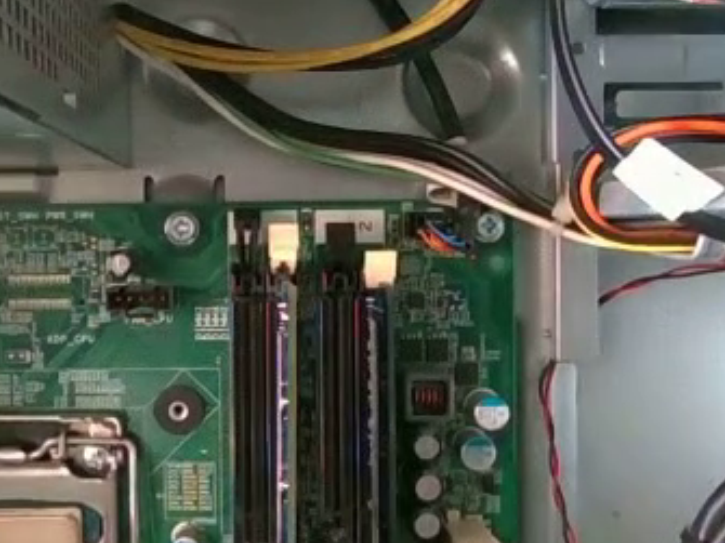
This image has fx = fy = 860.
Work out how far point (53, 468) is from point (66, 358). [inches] About 1.0 inches, straight-line.
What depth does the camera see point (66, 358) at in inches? I'd say 7.8 inches.
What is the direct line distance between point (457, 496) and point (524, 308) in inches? It comes to 1.9 inches.
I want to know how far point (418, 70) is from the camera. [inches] Maybe 8.4 inches.
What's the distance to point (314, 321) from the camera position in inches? It's roughly 7.8 inches from the lens.
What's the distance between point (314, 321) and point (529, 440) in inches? Around 2.5 inches.
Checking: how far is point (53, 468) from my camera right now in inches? I'd say 7.6 inches.
